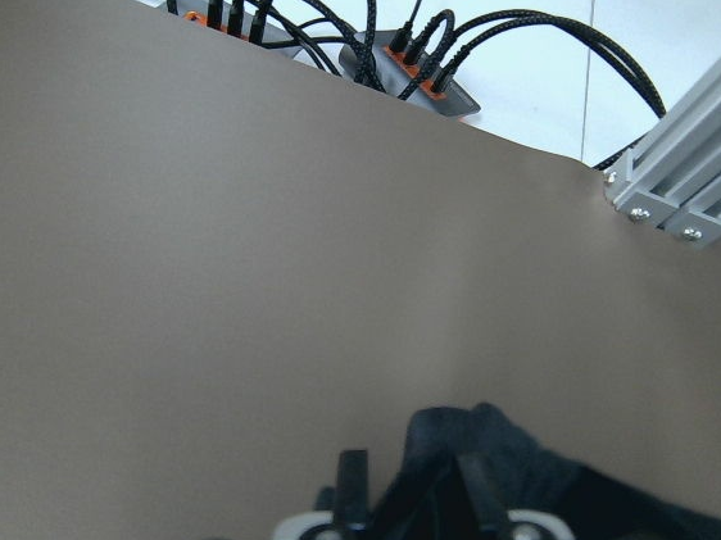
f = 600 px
### Could you estimate how far point (163, 473) is from the camera? I need it in centimeters. Round it. Leave out the unit.
20

### how far away is point (77, 173) from the camera in this shot
I need it in centimeters. Round it. Leave out the unit.
25

### How far away does point (565, 134) sit from the point where this was shot? I need it in centimeters. Round it. Leave out the unit.
47

### Camera-to-point (80, 246) range? I need it in centimeters. Round it. Leave out the unit.
23

